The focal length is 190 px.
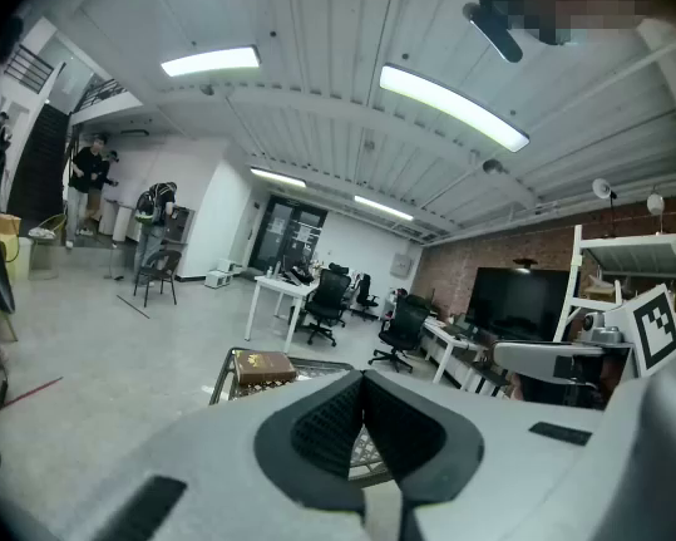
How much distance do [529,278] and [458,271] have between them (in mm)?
1993

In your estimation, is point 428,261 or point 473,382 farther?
point 428,261

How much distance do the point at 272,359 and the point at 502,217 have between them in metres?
3.640

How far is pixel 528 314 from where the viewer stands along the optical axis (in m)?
1.137

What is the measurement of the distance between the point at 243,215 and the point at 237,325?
10.261ft

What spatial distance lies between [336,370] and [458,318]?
7.499ft

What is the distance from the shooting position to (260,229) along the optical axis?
5.333 metres

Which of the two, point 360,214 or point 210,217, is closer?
point 210,217

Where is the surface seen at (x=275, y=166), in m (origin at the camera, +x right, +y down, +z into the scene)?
(-1.345, -2.184, 3.662)

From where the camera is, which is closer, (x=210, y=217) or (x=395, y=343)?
(x=395, y=343)

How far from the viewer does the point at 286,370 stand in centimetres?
67.6

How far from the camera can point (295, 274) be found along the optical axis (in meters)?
2.814

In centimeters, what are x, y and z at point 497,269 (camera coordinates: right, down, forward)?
(173.1, -2.6, 165.4)

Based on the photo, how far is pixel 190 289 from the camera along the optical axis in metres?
2.844

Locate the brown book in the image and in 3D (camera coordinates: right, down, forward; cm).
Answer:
(262, 367), at (-28.9, 36.0, 64.8)

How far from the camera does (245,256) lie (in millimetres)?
5162

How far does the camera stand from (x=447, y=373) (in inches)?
95.37

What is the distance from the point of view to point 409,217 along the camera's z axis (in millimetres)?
3399
